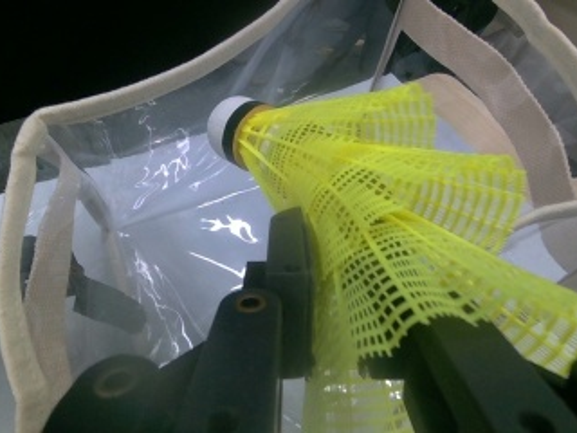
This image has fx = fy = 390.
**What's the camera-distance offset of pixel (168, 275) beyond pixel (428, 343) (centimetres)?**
25.1

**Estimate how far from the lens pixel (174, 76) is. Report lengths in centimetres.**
15.6

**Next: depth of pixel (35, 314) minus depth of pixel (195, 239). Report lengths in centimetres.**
-17.3

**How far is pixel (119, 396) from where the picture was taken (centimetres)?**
5.4

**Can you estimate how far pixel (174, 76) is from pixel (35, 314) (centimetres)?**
11.3

